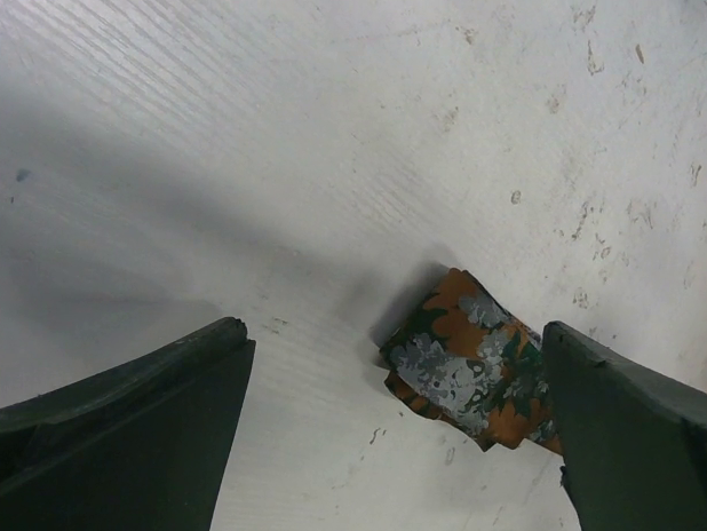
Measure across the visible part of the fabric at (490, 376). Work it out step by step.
Physical span ≈ 5.1 cm
Endpoints: (450, 422), (532, 330)
Span in pixels = √((532 − 450)² + (422 − 330)²) = 123 px
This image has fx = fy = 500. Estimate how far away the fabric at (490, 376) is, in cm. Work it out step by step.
Depth = focal length × physical span ÷ span in pixels = 500 × 5.1 ÷ 123 = 20.7 cm
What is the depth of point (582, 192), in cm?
27.1
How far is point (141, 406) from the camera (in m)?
0.09
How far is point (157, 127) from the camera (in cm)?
13.7
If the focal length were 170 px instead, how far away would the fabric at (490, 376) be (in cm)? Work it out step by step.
Depth = focal length × physical span ÷ span in pixels = 170 × 5.1 ÷ 123 = 7.0 cm
